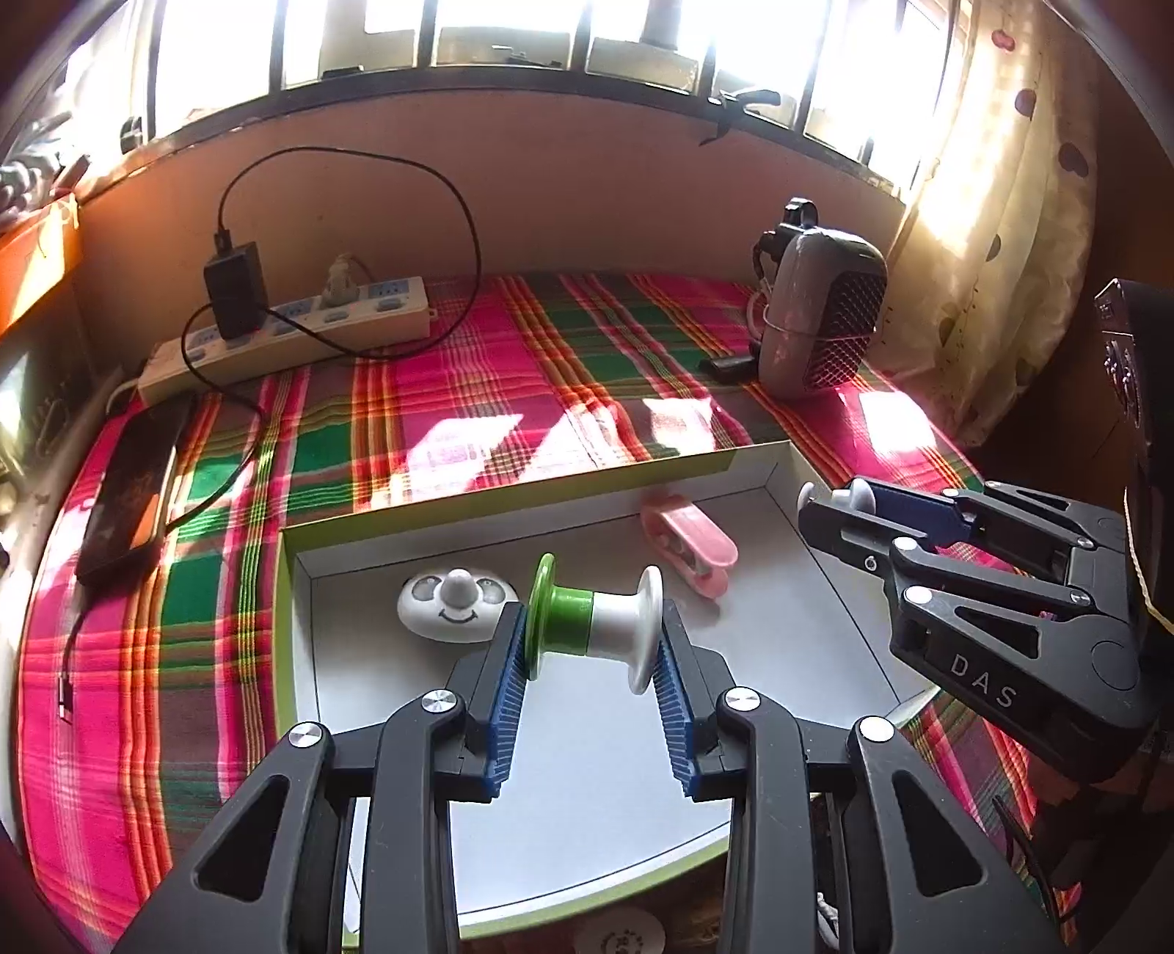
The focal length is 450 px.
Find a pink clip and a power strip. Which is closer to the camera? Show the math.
Pink clip: at (679, 528), depth ≈ 18.4 cm
Power strip: at (389, 312), depth ≈ 28.3 cm
Depths: 18.4 < 28.3
Closer: pink clip
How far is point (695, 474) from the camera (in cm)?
20.8
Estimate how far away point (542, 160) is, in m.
0.332
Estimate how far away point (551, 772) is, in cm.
13.4
